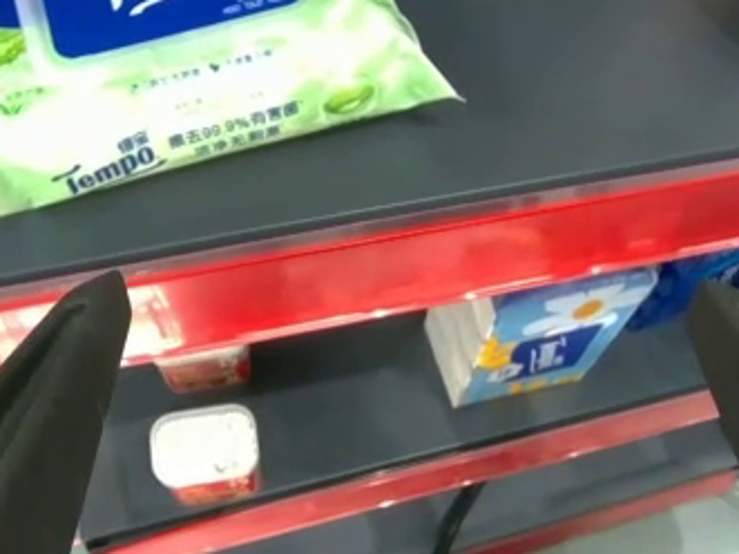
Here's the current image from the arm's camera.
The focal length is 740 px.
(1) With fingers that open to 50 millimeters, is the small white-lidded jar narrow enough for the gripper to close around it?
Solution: nope
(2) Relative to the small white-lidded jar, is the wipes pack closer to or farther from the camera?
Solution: closer
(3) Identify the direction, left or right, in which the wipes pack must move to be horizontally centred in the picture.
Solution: right
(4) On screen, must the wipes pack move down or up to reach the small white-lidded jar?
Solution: down
